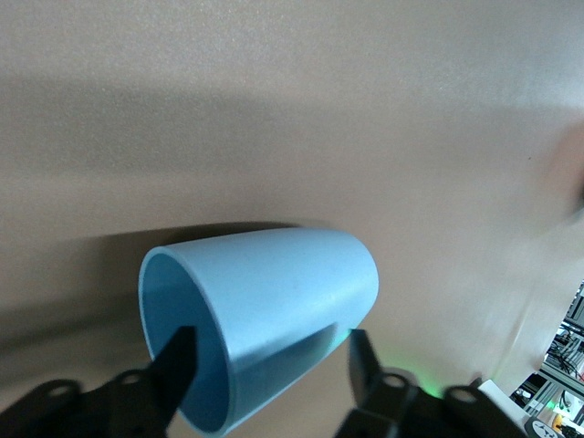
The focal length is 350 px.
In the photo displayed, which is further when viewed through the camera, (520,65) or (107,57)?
(520,65)

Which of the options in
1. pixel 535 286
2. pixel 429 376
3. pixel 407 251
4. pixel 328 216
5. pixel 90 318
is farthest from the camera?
pixel 535 286

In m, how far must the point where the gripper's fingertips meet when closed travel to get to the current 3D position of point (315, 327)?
0.04

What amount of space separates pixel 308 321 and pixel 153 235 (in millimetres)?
79

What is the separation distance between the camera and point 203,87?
148 mm

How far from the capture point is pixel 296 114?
18.4cm

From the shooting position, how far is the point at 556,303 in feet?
3.03

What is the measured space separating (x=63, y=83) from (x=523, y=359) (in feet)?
3.68

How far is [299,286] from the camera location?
0.14 metres

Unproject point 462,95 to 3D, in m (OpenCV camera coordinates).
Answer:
(0.132, -0.101, 0.277)

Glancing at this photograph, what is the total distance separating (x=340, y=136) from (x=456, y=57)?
0.12 meters

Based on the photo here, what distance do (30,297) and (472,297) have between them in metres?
0.48

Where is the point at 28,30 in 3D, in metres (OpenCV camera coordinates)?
(-0.082, -0.059, 0.109)

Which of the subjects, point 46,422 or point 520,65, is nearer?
point 46,422

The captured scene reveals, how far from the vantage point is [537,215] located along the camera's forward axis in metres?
0.53

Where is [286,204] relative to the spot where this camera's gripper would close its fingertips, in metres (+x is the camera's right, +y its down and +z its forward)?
(0.006, -0.073, 0.038)

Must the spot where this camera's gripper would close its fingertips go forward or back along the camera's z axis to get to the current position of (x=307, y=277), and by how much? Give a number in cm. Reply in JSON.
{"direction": "back", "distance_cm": 2.4}

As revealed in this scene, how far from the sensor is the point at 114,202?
0.468 feet

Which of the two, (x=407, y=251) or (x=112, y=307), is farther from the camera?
(x=407, y=251)

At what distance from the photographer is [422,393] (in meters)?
0.11

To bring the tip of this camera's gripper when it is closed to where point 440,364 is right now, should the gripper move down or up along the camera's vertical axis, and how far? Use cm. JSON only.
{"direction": "down", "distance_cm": 13.6}

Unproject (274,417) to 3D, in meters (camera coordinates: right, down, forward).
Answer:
(-0.016, 0.152, 0.274)

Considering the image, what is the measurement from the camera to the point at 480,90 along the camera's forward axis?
11.53 inches

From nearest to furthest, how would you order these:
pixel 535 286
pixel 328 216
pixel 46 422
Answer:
1. pixel 46 422
2. pixel 328 216
3. pixel 535 286

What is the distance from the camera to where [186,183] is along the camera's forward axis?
159 mm

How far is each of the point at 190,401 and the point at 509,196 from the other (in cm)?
42.9

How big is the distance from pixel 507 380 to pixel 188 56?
1.06m
